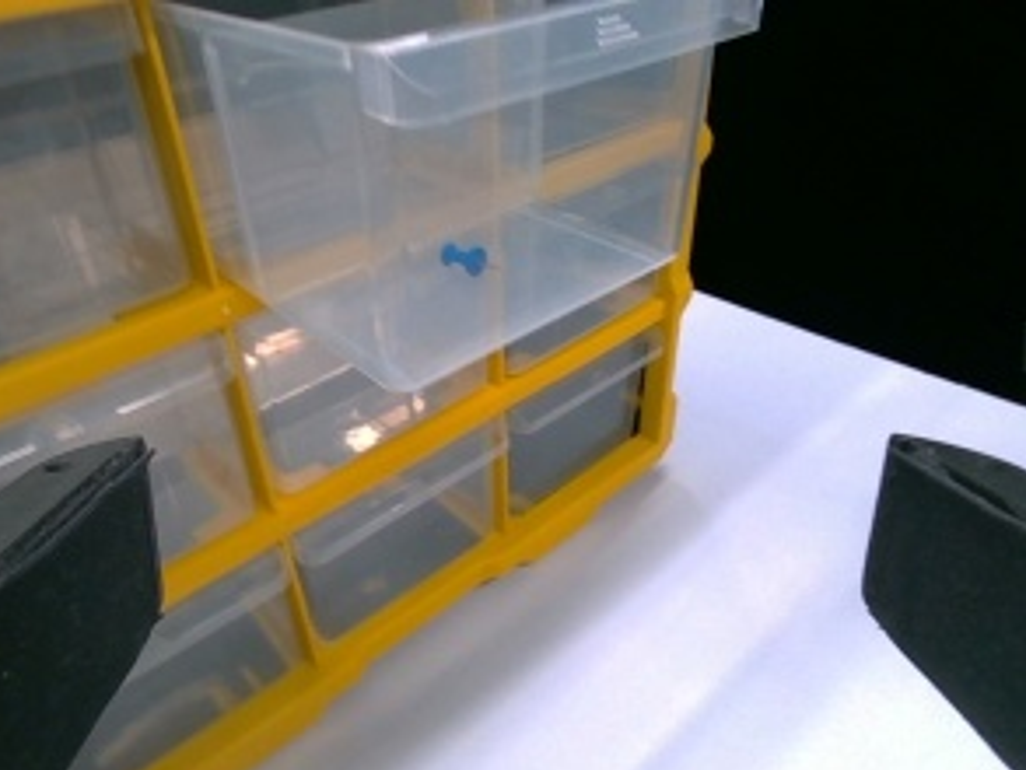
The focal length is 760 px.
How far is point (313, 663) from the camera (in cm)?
34.8
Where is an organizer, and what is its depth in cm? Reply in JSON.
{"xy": [421, 232], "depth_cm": 16.8}
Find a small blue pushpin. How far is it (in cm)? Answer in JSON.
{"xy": [470, 257], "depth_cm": 18.0}
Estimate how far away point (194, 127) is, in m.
0.203
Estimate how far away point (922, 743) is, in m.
0.322
